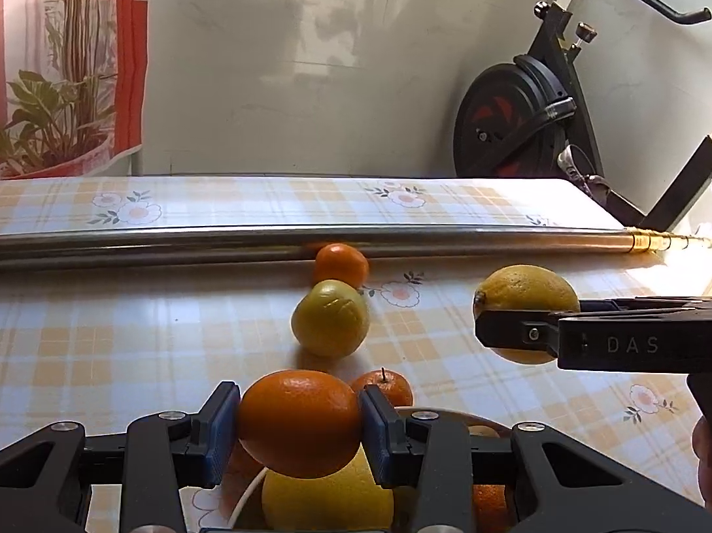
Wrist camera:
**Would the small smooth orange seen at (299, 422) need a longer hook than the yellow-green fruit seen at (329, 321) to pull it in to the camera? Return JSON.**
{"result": "no"}

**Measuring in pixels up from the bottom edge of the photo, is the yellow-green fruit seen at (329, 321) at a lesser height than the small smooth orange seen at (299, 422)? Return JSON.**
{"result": "no"}

